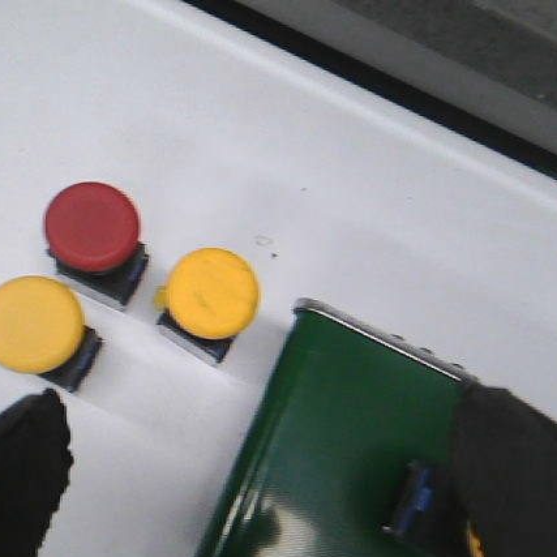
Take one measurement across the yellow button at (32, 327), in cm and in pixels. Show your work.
True span ≈ 3.7 cm
Edge pixels: (32, 277), (32, 372)
Span in pixels = 372 − 277 = 95 px
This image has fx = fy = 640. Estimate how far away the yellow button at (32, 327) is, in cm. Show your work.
Distance = focal length × true span ÷ span in pixels = 640 × 3.7 ÷ 95 = 24.9 cm
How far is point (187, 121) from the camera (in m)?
0.361
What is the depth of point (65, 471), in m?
0.113
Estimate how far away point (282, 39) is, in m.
0.387
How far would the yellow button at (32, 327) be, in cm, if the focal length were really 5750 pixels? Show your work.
Distance = focal length × true span ÷ span in pixels = 5750 × 3.7 ÷ 95 = 223.9 cm
